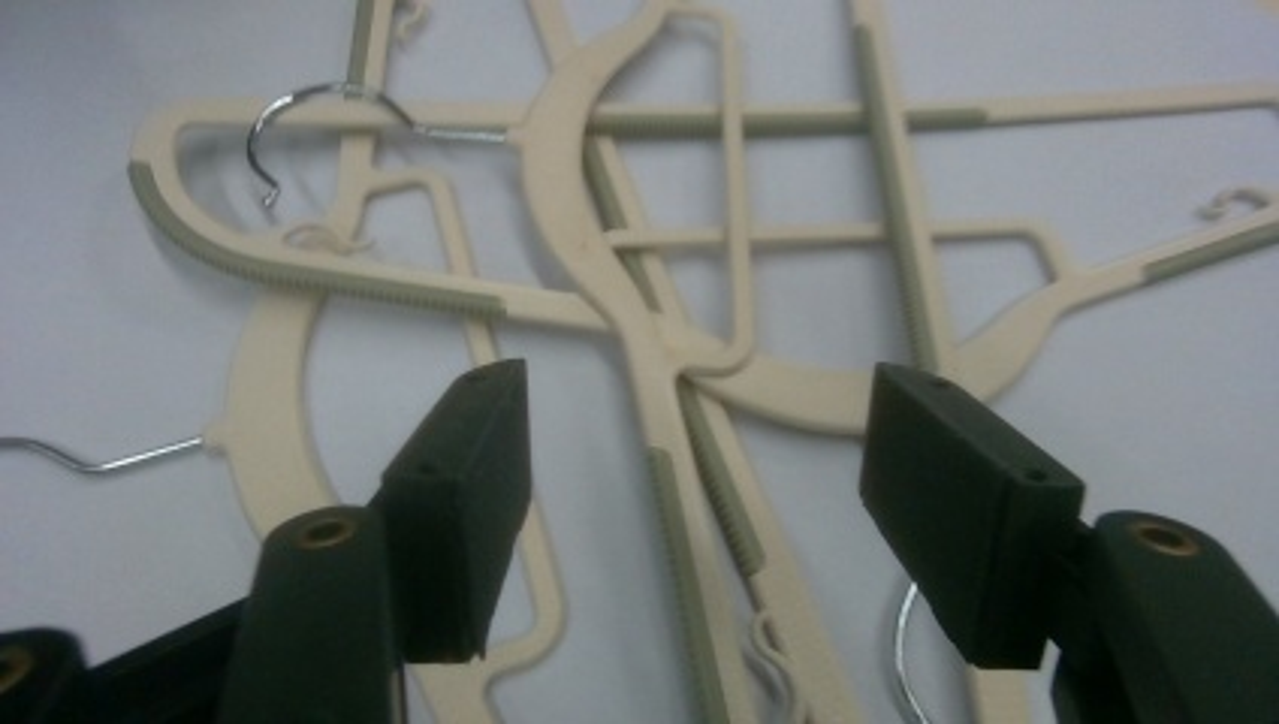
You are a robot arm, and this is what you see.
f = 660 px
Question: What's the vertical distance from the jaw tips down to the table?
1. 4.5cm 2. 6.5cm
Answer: 2

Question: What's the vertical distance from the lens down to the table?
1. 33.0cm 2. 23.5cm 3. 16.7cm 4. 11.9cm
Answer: 3

